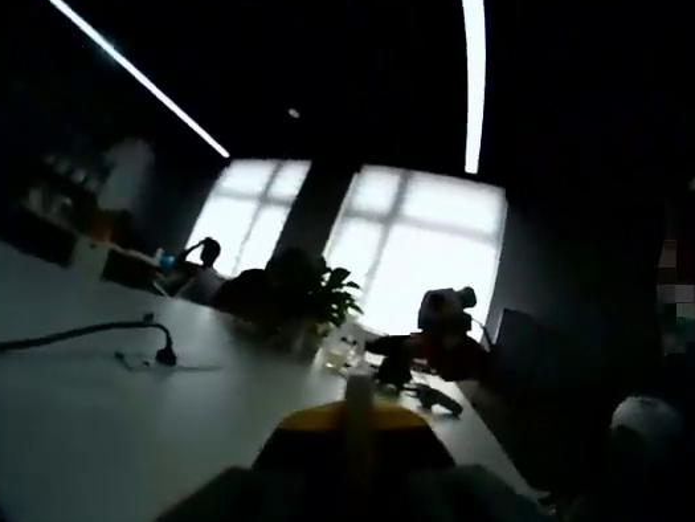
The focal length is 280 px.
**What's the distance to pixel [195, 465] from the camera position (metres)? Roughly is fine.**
Maybe 0.16 m.

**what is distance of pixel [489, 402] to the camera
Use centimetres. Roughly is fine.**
Pixel [489, 402] sits about 182 cm away.

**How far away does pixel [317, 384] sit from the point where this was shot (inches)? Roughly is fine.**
Roughly 23 in from the viewpoint.

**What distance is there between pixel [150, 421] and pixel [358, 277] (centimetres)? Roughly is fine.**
About 259 cm apart.

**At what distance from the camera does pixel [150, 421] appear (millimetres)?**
Somewhere near 189 mm.

